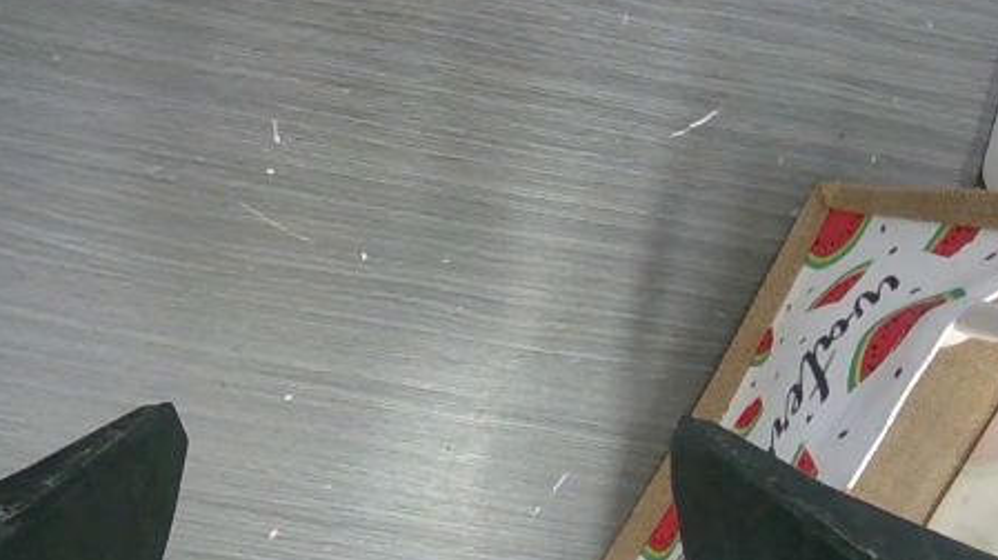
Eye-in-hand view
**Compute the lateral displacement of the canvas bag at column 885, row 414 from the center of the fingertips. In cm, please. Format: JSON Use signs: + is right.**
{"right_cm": 13.3}

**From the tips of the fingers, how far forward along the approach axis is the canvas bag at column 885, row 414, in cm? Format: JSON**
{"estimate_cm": 6.1}

